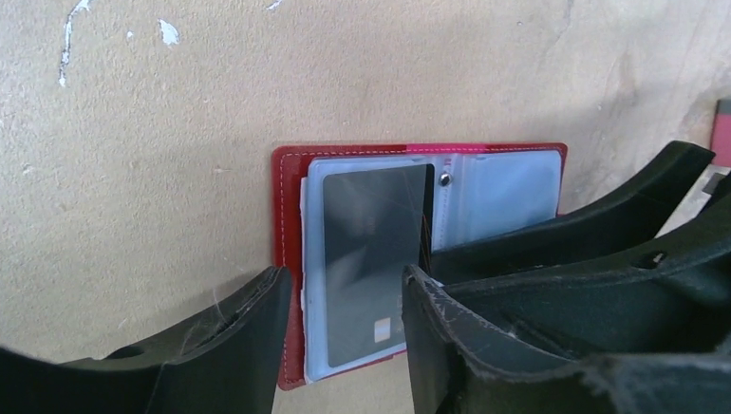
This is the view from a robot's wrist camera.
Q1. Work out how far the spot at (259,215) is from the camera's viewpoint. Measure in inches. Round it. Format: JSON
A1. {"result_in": 6}

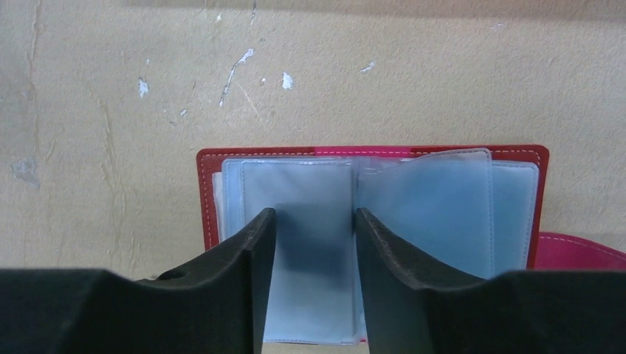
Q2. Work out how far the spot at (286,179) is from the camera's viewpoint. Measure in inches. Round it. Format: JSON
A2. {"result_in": 6}

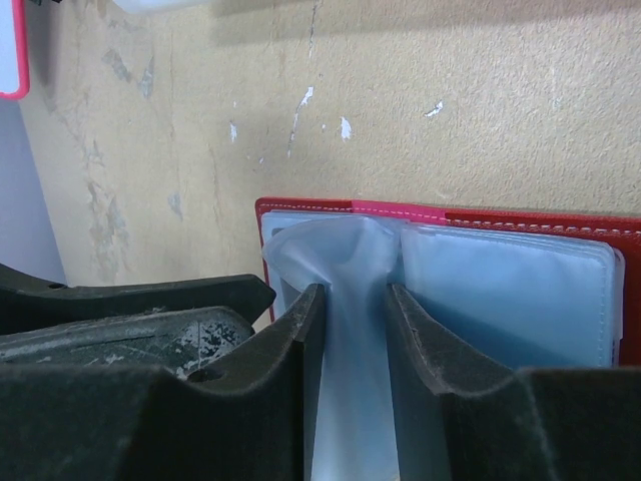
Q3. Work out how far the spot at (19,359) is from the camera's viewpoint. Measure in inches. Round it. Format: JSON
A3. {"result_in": 4}

